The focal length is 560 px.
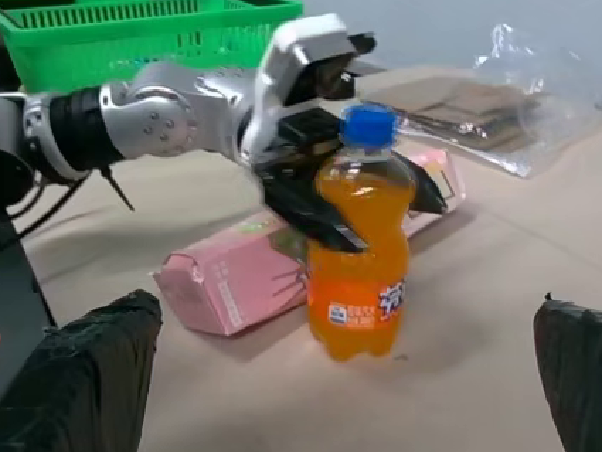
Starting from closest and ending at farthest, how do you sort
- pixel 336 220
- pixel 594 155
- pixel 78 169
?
pixel 336 220
pixel 78 169
pixel 594 155

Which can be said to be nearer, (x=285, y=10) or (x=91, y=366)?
(x=91, y=366)

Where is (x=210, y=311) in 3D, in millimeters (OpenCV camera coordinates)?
(-58, 55, 354)

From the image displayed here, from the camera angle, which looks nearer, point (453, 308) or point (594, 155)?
point (453, 308)

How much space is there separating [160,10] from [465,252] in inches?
27.73

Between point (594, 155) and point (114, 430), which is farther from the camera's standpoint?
point (594, 155)

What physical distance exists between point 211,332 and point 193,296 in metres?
0.03

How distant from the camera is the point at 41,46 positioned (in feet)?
2.22

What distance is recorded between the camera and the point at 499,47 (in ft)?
2.74

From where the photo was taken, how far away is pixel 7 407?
61 millimetres

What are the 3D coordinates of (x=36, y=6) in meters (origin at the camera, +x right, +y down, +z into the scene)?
(-0.385, -0.319, 0.827)

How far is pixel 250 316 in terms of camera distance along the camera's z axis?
0.36 metres

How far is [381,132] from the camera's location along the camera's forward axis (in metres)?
0.30

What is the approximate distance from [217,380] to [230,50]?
58.4cm

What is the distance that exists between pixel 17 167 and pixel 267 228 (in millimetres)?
195

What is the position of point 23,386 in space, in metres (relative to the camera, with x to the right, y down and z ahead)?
(-0.033, 0.019, 0.064)

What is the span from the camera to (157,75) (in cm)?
40.5

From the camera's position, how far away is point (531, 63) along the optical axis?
31.25 inches

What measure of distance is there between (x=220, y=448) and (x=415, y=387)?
0.397 ft

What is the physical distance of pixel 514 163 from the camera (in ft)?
1.95

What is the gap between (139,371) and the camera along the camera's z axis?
8.9 cm

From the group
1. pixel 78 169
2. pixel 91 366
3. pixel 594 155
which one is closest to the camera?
pixel 91 366

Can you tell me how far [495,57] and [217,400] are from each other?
27.43 inches
